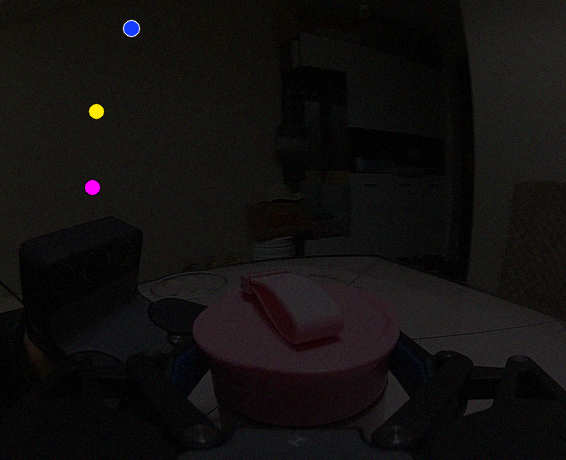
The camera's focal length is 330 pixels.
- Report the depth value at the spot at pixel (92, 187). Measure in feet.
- 6.7ft
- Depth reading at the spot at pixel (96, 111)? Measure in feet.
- 6.4ft
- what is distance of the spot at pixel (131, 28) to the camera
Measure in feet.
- 6.4ft
